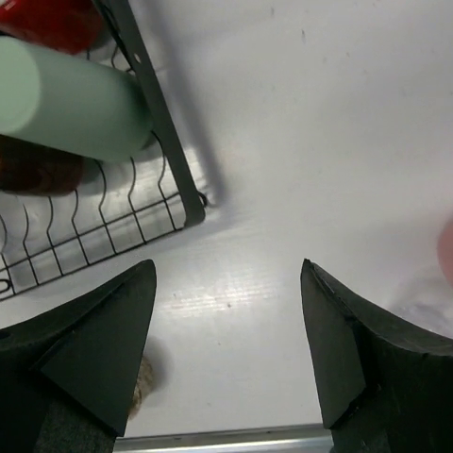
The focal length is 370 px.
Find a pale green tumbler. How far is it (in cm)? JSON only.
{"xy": [44, 96], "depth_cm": 23.2}
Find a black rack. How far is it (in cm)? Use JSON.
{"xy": [128, 205], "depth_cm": 38.3}
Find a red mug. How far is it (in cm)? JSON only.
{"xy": [65, 25], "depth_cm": 31.8}
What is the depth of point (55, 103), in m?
0.239
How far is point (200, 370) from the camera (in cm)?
40.1
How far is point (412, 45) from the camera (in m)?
0.314
